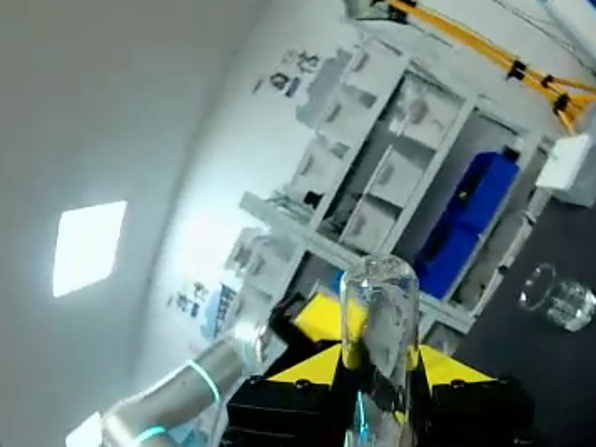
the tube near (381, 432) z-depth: 0.09 m
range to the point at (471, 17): 1.90 m
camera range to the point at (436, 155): 1.71 m
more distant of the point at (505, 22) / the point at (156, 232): the point at (156, 232)
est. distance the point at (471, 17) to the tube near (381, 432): 2.59 m
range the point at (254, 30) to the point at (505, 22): 1.86 m
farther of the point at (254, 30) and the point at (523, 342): the point at (254, 30)
